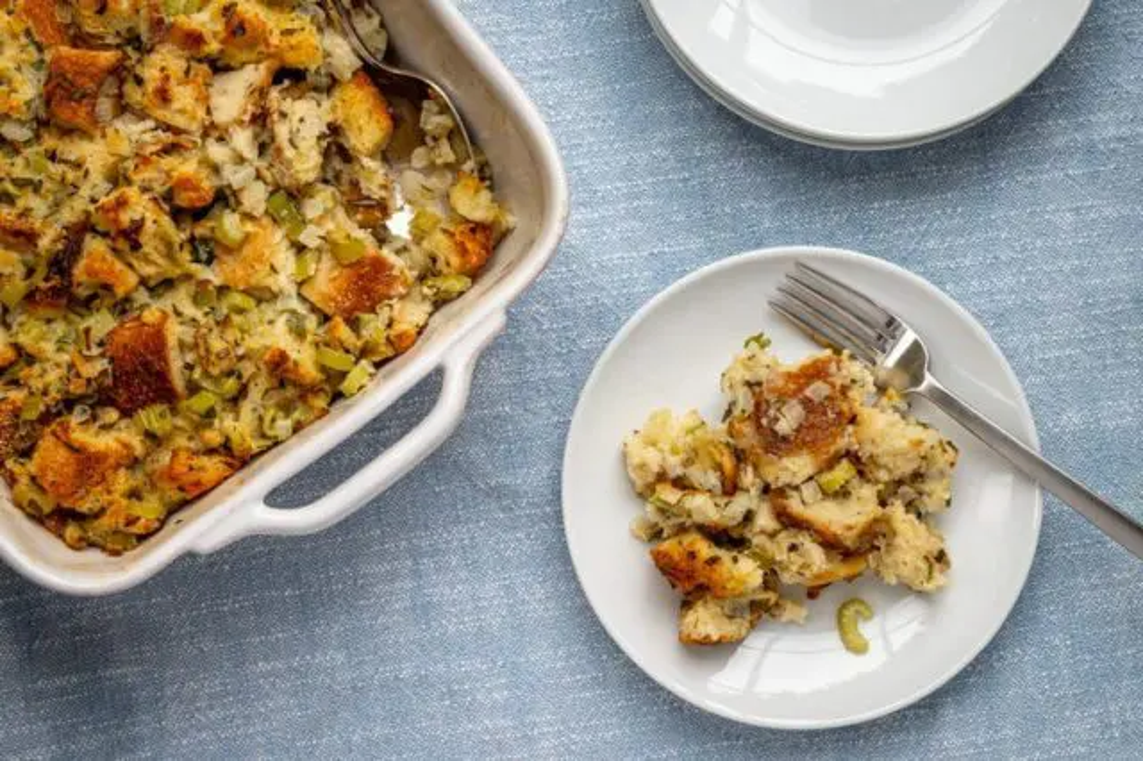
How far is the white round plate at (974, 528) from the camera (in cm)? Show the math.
Edges: (800, 244), (800, 728)
Actual size ≈ 21.0 cm
Size in pixels = 728 - 244 = 484 px
Focal length ≈ 2060 px
Distance = focal length × actual size / size in pixels = 2060 × 21.0 / 484 = 89.4 cm
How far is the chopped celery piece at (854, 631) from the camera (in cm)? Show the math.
Edges: (859, 598), (852, 653)
Actual size ≈ 2.4 cm
Size in pixels = √((859 - 852)² + (653 - 598)²) = 55 px
Distance = focal length × actual size / size in pixels = 2060 × 2.4 / 55 = 89.9 cm
